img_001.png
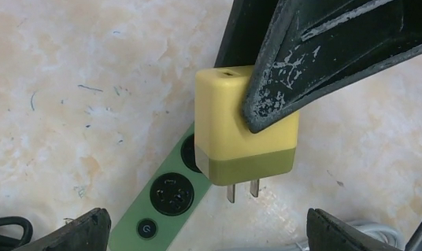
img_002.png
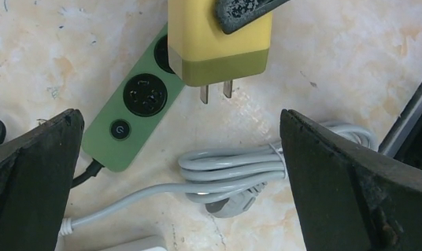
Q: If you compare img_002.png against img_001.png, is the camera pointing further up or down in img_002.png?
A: down
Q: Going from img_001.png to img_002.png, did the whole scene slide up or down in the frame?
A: up
